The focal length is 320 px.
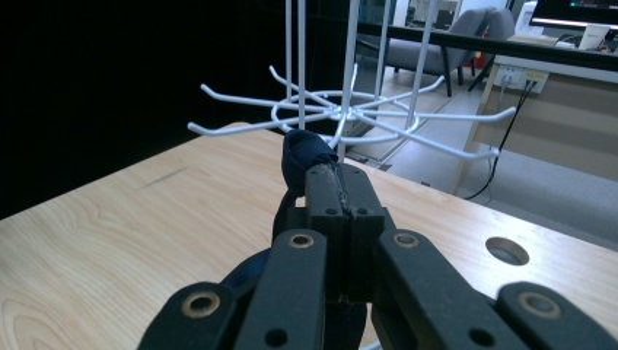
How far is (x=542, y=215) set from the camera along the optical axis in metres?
1.495

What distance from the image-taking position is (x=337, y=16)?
1.275 m

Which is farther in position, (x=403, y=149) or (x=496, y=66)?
(x=403, y=149)

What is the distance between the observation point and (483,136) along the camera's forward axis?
1377 mm

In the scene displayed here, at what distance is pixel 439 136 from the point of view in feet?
7.133

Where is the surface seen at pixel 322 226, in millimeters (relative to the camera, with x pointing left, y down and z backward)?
(-4, 13, -82)

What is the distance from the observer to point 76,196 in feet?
1.481

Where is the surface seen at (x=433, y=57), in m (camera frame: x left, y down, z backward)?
(-1.125, -1.051, -2.833)

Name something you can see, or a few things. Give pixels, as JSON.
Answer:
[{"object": "white rack", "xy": [343, 110]}]

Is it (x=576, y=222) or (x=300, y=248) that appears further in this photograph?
(x=576, y=222)

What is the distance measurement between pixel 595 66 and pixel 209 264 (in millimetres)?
1050

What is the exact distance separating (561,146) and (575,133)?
6.4cm

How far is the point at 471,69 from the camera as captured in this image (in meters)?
3.524

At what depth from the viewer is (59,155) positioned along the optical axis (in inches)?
32.41

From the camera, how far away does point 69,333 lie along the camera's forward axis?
28.4 centimetres

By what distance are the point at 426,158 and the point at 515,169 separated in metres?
0.510

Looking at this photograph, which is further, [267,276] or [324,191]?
[324,191]

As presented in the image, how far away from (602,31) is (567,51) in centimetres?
60.4
